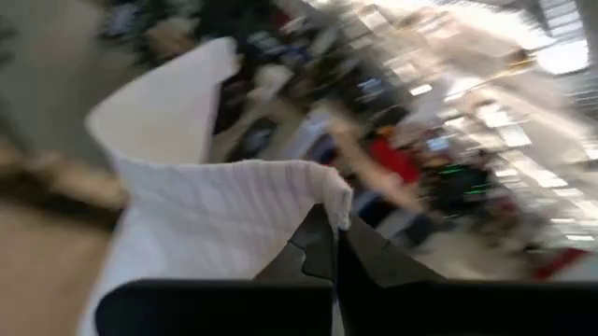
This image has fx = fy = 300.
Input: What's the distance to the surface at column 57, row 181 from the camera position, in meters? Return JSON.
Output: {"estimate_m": 0.70}
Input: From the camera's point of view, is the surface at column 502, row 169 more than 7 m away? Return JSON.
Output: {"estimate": false}
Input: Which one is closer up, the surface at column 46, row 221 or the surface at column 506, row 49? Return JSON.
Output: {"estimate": "surface at column 46, row 221"}
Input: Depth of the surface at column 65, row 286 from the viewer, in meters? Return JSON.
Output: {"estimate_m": 0.55}
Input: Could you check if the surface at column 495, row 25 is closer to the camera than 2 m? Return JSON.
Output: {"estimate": false}
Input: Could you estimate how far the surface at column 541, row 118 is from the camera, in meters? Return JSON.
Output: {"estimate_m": 3.98}
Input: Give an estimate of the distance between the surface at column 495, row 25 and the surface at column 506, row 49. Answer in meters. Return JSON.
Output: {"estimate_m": 0.34}
